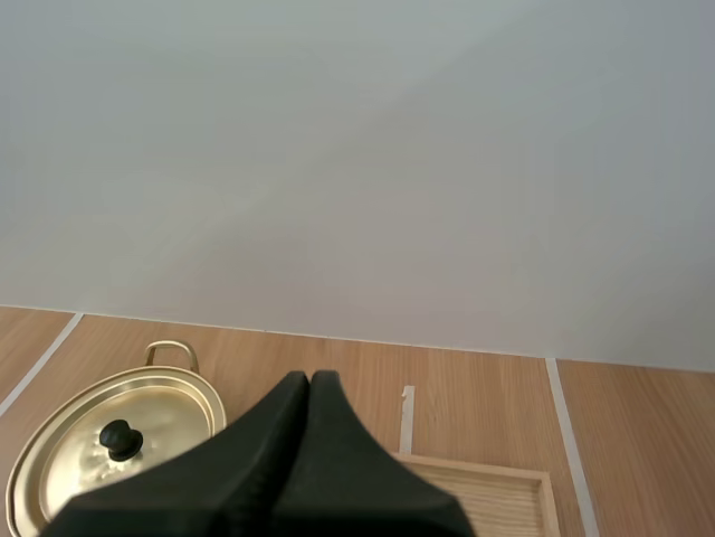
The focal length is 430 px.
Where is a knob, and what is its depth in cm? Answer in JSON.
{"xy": [120, 439], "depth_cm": 34.7}
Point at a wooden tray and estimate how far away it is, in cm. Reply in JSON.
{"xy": [507, 502], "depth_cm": 38.6}
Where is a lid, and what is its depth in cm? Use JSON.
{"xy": [142, 416], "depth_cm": 39.0}
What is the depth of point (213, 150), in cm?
39.6
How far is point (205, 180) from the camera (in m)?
0.419
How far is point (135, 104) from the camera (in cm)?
37.6
